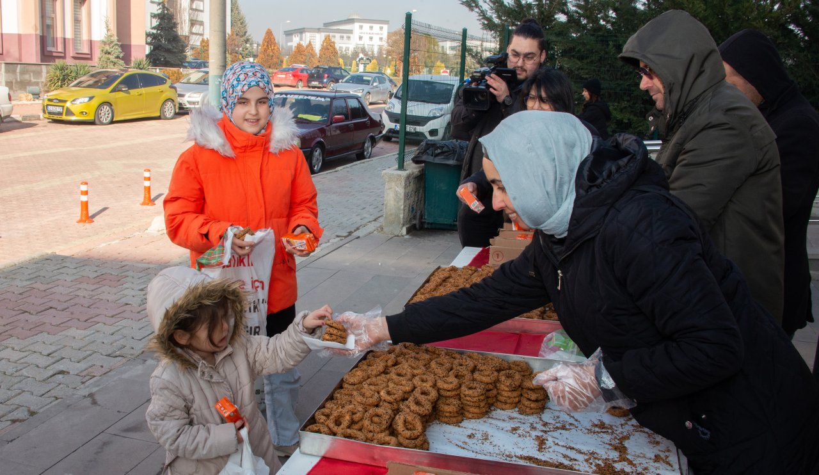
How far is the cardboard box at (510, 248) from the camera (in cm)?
429.3
